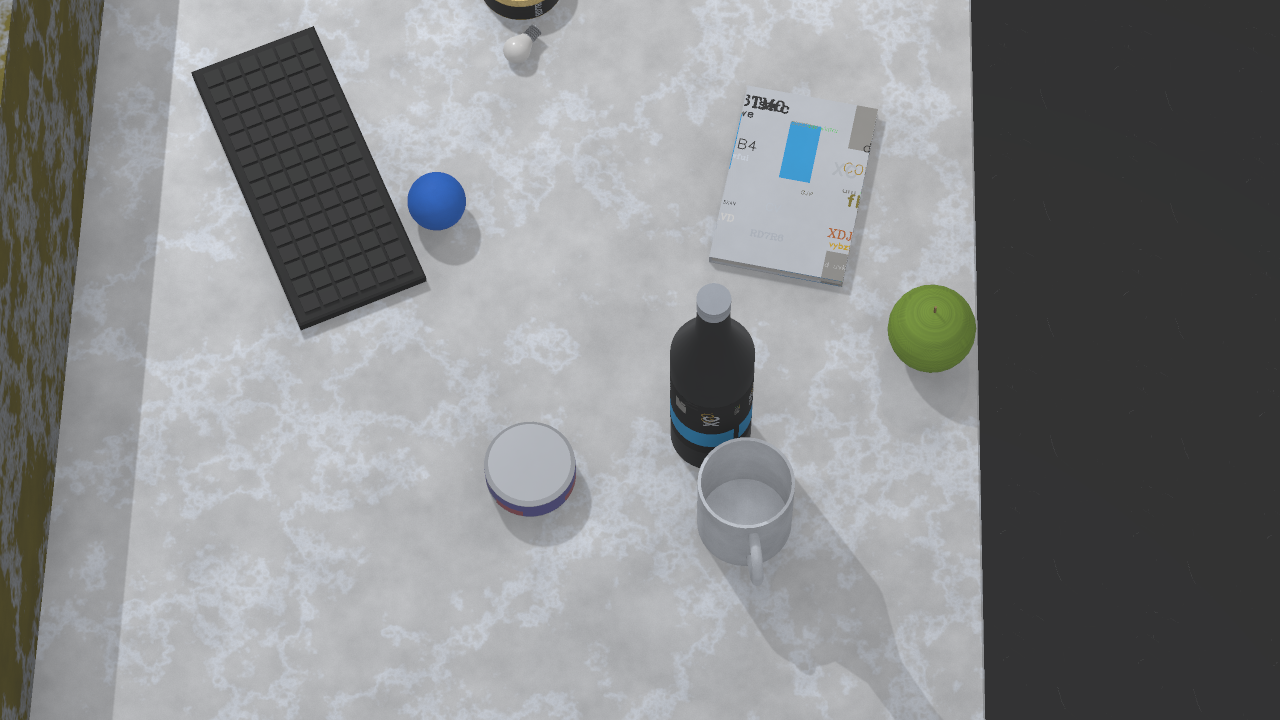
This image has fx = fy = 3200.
the depth at the can seen at [530, 469], in m? Format: JSON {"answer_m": 2.97}
How far from the camera would you say the bulb seen at [521, 45] is, in m? Format: JSON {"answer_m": 3.16}
What is the distance between the bulb seen at [521, 45] and the can seen at [530, 469], measured point to point, in m? Format: JSON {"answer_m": 0.45}
What depth does the camera see the bottle seen at [710, 378] at, in m? Format: JSON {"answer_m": 2.82}
